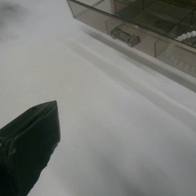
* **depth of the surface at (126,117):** 175 millimetres.
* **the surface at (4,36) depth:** 329 millimetres.
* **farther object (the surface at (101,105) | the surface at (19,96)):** The surface at (19,96).
